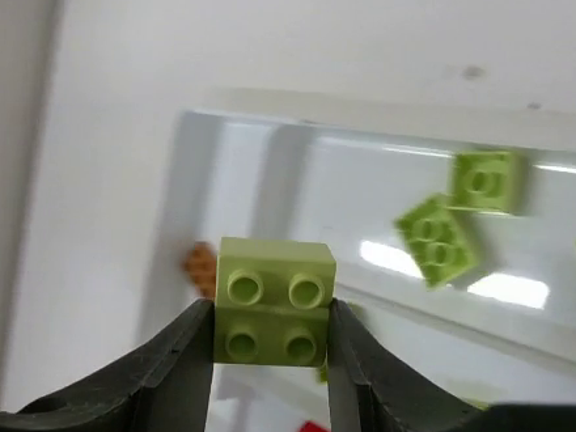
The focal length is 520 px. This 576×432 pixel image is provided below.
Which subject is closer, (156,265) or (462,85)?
(462,85)

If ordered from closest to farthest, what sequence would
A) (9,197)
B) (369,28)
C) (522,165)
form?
(522,165)
(369,28)
(9,197)

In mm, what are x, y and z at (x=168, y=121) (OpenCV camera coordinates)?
(-115, -91, 500)

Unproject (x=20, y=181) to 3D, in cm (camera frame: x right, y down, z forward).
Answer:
(-36.1, -4.6, 69.3)

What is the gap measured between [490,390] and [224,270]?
0.678ft

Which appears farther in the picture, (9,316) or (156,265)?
(9,316)

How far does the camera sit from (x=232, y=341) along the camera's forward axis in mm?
140

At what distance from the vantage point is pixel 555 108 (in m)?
0.276

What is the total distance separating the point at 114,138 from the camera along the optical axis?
1.843ft

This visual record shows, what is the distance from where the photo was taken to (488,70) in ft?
0.993

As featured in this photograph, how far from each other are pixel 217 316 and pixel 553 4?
26.0cm

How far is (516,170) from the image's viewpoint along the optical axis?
0.269 metres

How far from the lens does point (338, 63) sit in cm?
37.5

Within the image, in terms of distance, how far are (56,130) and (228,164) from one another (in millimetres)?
334

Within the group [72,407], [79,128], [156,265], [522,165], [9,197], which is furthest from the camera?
[9,197]

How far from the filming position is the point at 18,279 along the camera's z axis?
0.689 m

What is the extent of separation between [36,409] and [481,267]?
261 millimetres

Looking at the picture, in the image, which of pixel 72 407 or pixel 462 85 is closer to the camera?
pixel 72 407

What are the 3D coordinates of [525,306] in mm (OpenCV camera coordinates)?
(127, 49, 270)

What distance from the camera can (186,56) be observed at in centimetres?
49.3

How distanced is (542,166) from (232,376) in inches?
10.79

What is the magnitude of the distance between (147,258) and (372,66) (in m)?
0.283

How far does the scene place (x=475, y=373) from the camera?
284 millimetres
